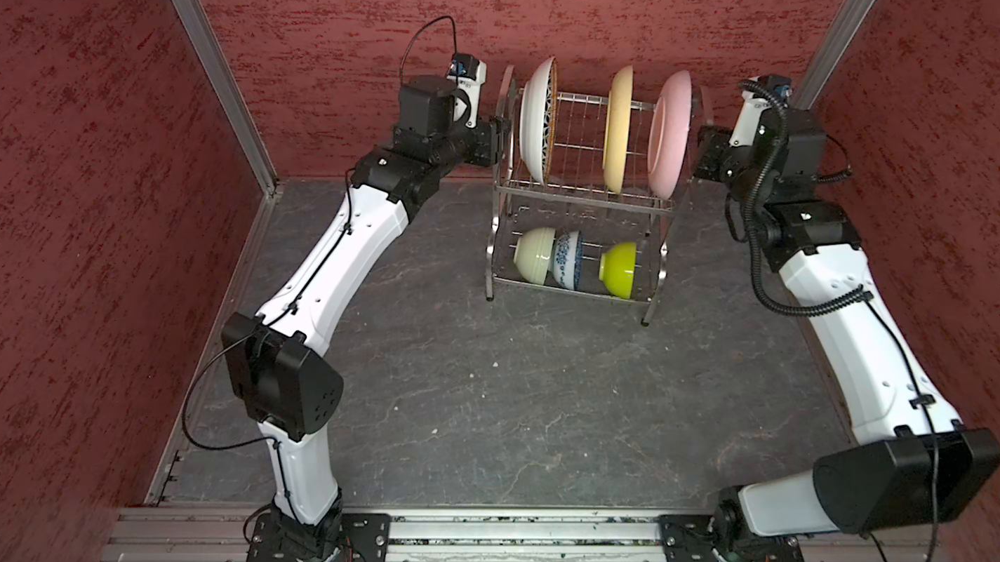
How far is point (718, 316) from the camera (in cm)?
100.4
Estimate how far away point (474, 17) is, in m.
0.932
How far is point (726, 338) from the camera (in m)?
0.978
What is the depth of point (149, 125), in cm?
83.4
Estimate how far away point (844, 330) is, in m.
0.464
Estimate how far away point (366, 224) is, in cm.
53.4
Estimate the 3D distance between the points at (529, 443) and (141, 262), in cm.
70.0
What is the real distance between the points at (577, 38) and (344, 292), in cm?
70.0
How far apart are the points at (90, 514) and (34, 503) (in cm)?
11.7
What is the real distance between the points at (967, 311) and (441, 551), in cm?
82.5
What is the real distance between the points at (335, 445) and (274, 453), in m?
0.311
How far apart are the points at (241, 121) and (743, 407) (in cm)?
114.9
